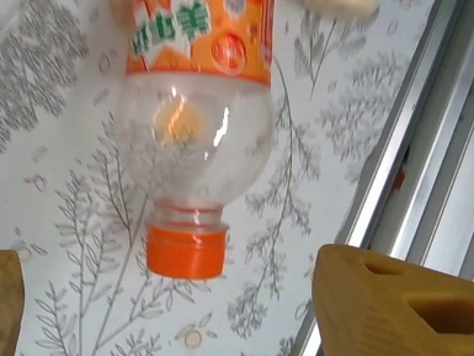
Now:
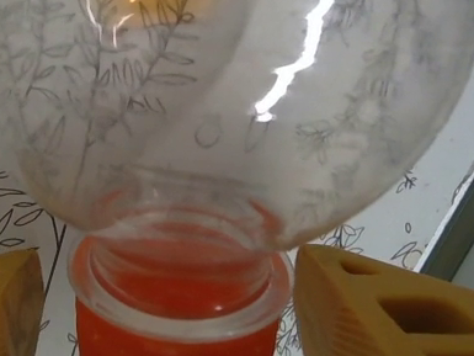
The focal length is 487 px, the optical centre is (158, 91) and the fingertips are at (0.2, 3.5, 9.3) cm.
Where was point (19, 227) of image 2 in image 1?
[113, 234]
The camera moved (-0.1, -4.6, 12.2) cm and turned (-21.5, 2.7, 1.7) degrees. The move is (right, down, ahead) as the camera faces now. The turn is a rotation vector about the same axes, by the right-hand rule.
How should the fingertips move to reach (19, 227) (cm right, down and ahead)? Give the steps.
In image 1: (113, 234)
Lens distortion: small
Corrected for the turn = (113, 234) rotated by (21.5, -2.7, -1.7) degrees = (93, 49)
Shift in y = 49 - 227 = -178 px
Pixels from centre = 49 - 91 = -42 px
Depth = (focal length × move down - pixels from centre × move ahead) / shift = (487 × (-4.6) - (-42) × 12.2) / (-178) = (-2240.2 - (-512.4)) / (-178) = -1727.8 / (-178) = 9.7 cm
Right of the camera = (x - centre x) × depth / focal length = (19 - 158) × 9.7 / 487 = -2.8 cm
Down from the camera = (y - centre y) × depth / focal length = (227 - 91) × 9.7 / 487 = 2.7 cm
Offset = (right, down, depth) - fingertips = (-2.8, 2.7, 9.7) - (0.2, 3.5, 9.3) = (-3.0, -0.8, 0.4) cm
Between the fingers? maybe
